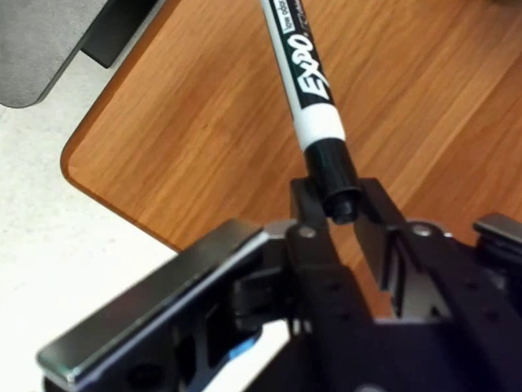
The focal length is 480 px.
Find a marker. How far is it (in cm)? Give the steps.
Location: (318, 126)
Endpoints: (288, 103), (330, 90)
Apparent size = √((330 - 288)² + (103 - 90)²) = 44 px
Actual size ≈ 1.5 cm
Distance from the camera = focal length · actual size / apparent size = 480 · 1.5 / 44 = 16.4 cm
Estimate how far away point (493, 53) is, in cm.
30.5
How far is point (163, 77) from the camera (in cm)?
28.0
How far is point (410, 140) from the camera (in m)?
0.308
